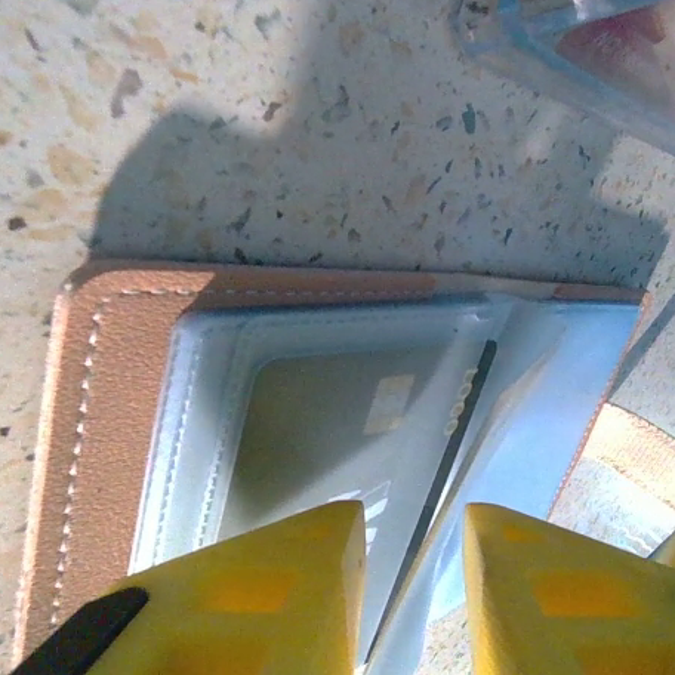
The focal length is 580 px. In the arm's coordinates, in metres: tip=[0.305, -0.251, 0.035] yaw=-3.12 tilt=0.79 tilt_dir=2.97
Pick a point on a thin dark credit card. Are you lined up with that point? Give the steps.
Thin dark credit card: at (456, 434)
Spot straight below the gripper: (355, 480)
Gap right in the picture ≈ 0.027 m
Gap up in the picture ≈ -0.008 m, ignoring height (the point only appears above the landing spot because of the viewpoint)
Picture right, in the arm's axes = (cos(yaw), sin(yaw)) = (cos(-3.12), sin(-3.12)) = (-1.000, -0.022)
Picture up, in the arm's axes = (-sin(yaw), cos(yaw)) = (0.022, -1.000)
Move = gap right · picture right + gap up · picture up = 0.027 · (-1.000, -0.022) + (-0.008) · (0.022, -1.000) = (-0.027, 0.007) m
Target = tip + move = (0.305, -0.251) + (-0.027, 0.007) = (0.278, -0.244) m
Distance to move = √((-0.027)² + 0.007²) = 0.028 m
Lined up (within 0.02 m)? 0.028 ≥ 0.02, so no
